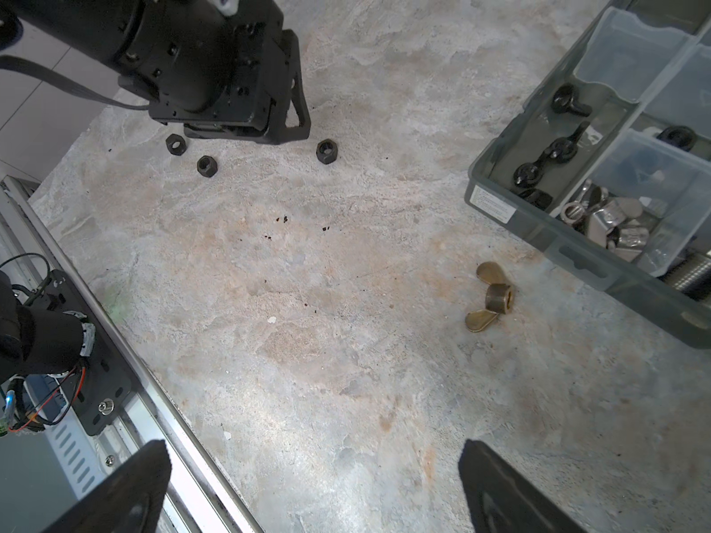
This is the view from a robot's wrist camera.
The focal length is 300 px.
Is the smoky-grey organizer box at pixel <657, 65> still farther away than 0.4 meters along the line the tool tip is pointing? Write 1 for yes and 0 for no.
0
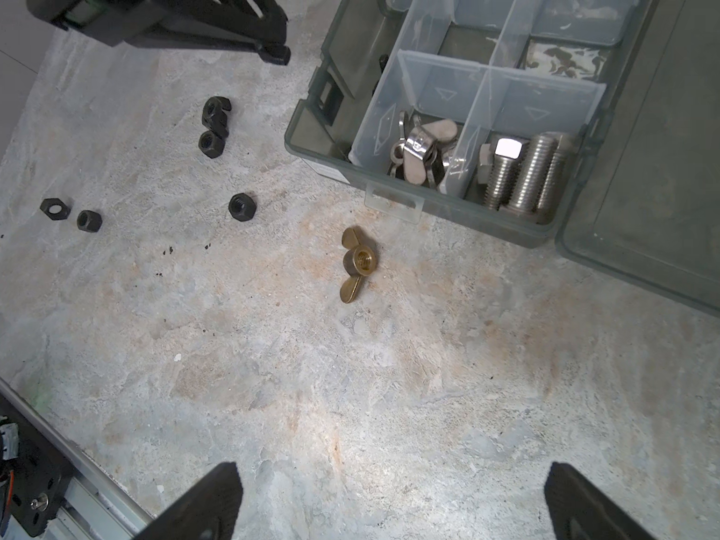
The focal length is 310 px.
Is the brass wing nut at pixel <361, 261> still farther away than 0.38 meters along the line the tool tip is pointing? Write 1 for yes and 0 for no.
0
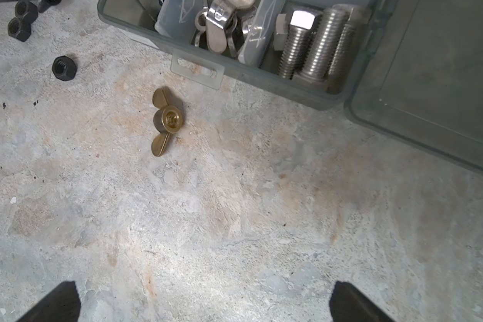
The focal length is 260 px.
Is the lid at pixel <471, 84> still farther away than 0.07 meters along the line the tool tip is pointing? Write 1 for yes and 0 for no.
1
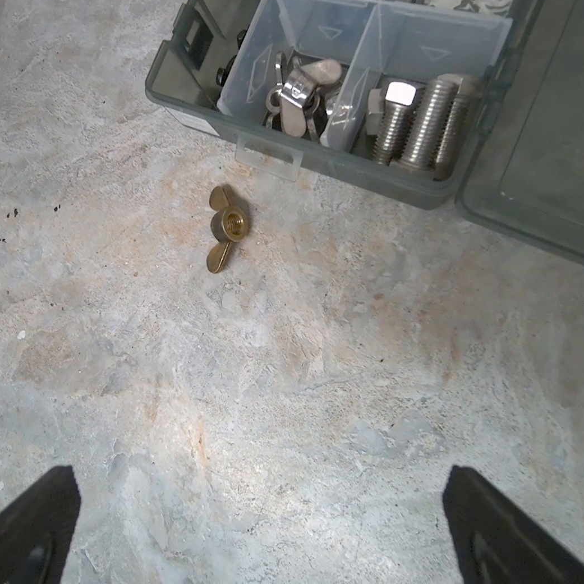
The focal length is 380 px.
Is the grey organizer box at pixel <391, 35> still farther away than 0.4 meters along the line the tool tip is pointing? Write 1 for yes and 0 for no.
0
